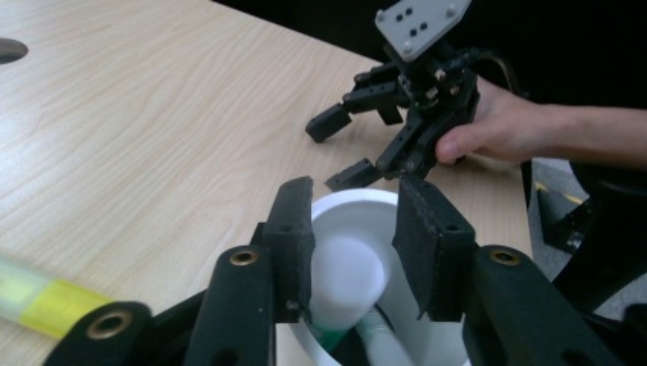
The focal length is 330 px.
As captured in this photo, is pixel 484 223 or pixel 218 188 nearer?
pixel 218 188

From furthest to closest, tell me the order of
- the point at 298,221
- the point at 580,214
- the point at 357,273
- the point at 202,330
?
the point at 580,214
the point at 357,273
the point at 298,221
the point at 202,330

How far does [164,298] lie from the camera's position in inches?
7.64

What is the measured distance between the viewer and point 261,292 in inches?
2.38

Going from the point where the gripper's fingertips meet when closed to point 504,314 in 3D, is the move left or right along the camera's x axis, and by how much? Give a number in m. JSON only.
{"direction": "right", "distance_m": 0.022}

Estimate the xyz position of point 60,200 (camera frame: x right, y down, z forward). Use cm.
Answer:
(-17.6, 1.2, 22.0)

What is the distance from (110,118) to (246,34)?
0.215 m

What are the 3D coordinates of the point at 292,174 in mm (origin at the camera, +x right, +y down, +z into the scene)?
(-27, -7, 281)

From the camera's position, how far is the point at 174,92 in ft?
1.043

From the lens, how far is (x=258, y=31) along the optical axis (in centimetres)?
43.6

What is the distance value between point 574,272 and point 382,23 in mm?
402

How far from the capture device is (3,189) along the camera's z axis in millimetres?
217

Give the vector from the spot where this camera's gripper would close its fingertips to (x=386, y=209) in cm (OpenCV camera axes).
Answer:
(2.0, 0.5, 4.0)

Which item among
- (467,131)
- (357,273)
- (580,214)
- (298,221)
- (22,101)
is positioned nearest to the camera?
(298,221)

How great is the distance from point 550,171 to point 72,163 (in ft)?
5.771

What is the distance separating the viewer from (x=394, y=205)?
0.498 ft

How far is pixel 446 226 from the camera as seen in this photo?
7.7cm

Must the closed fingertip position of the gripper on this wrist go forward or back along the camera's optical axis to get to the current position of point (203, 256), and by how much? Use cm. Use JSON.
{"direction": "forward", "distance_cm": 10.3}

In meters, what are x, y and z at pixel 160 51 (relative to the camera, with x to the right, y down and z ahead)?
(-0.178, -0.144, 0.359)

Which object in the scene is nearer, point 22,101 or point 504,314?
point 504,314

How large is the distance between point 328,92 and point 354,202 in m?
0.252

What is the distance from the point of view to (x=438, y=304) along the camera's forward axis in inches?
3.11

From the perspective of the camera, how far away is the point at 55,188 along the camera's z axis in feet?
0.738

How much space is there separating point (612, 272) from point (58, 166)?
563 mm

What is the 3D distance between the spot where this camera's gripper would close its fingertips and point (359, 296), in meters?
0.054

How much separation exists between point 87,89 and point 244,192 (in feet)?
0.594

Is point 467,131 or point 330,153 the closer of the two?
point 467,131
